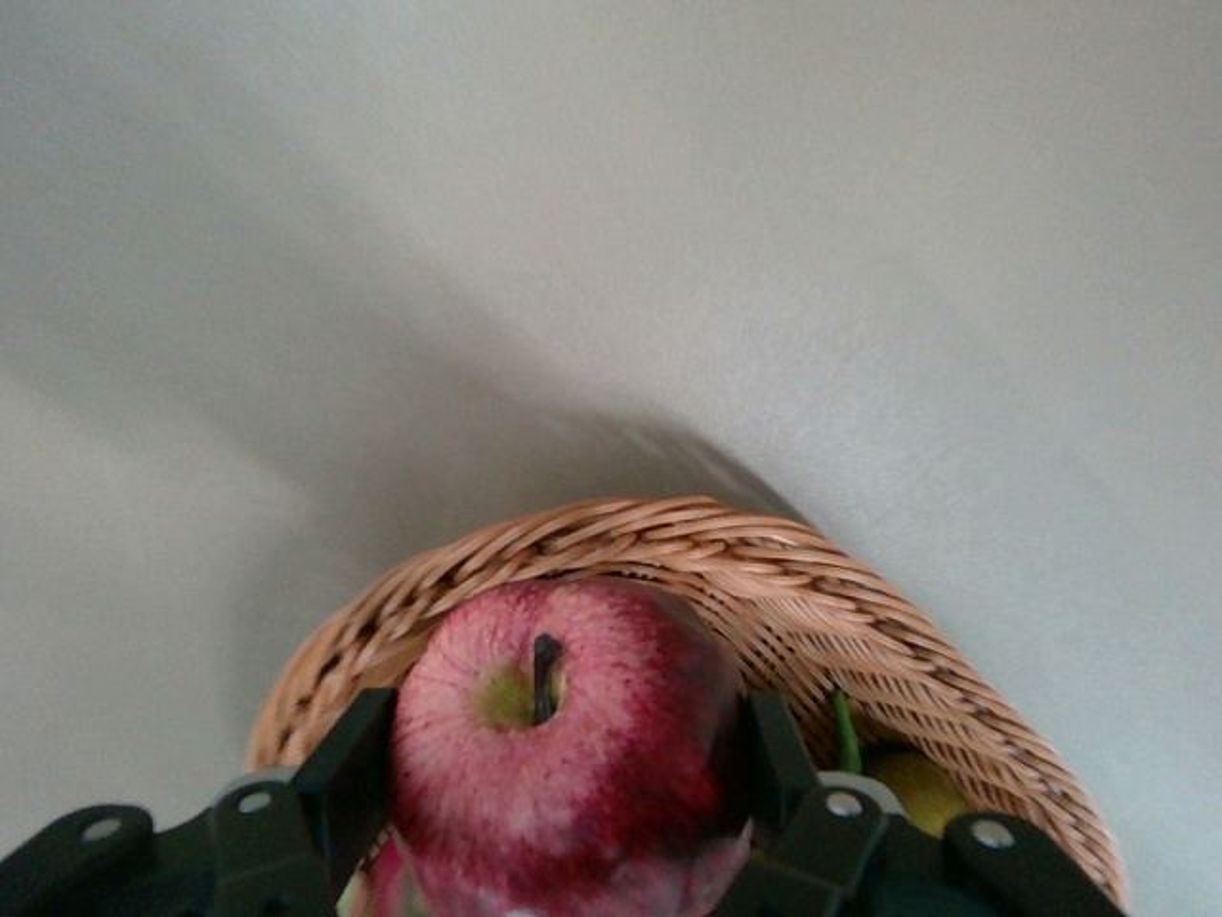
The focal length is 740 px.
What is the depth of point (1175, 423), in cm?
28.7
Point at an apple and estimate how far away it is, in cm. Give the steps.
Position in the image: (575, 698)
Edges: (392, 747), (737, 747)
Span in pixels = 737 − 392 = 345 px
Actual span ≈ 6.5 cm
Depth = focal length × actual span ÷ span in pixels = 740 × 6.5 ÷ 345 = 13.9 cm
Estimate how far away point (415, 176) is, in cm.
23.3
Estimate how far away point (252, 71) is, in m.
0.221
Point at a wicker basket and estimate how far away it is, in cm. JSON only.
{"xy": [802, 595], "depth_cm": 22.5}
